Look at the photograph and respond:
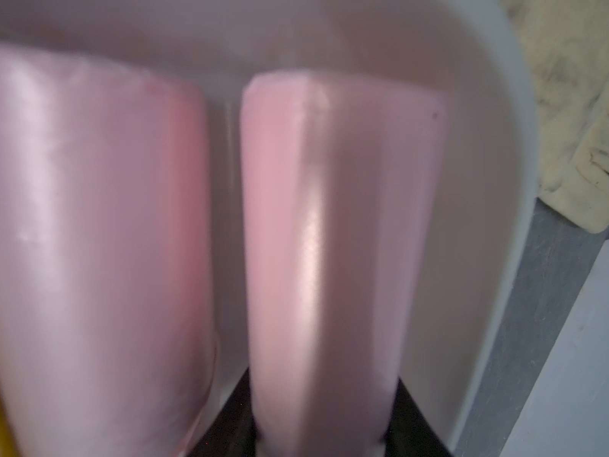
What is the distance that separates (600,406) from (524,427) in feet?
0.267

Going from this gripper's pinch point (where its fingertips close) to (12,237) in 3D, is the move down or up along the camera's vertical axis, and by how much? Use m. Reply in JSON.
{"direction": "up", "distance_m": 0.047}

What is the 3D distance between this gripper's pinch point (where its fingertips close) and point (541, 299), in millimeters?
226

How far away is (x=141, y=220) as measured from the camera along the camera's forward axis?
0.058m

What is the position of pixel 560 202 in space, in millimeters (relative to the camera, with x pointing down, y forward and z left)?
(-16, 154, -162)

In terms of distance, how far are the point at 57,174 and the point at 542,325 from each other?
0.334 m

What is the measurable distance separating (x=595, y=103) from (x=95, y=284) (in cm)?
23.2

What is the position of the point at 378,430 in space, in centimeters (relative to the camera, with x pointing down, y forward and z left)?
(4.6, 6.3, -1.9)

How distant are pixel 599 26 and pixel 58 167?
22.2cm

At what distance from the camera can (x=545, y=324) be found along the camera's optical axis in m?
0.229

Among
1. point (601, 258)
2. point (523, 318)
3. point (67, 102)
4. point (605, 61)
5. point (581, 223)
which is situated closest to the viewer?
point (67, 102)

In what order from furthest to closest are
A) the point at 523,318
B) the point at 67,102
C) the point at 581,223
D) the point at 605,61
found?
the point at 523,318 > the point at 581,223 > the point at 605,61 > the point at 67,102

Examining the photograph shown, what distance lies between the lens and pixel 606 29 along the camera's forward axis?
0.395ft

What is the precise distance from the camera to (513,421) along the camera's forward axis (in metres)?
0.286

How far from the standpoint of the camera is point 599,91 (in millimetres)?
131

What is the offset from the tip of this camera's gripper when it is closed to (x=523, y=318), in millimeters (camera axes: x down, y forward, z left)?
(22, 113, -180)

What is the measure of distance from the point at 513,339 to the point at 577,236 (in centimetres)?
9.4

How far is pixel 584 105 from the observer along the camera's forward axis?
132mm

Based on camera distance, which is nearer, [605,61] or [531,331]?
[605,61]

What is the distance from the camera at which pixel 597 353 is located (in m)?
0.235

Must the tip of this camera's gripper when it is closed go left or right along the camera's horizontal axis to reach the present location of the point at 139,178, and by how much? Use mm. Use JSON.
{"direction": "left", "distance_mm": 40}

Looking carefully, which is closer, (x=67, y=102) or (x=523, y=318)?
(x=67, y=102)

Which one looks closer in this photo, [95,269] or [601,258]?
[95,269]

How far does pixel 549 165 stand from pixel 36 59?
0.210 metres

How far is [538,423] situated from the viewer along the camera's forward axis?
27.5 cm

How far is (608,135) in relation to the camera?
0.477 feet

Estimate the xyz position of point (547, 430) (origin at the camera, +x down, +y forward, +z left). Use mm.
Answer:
(202, 268, -262)
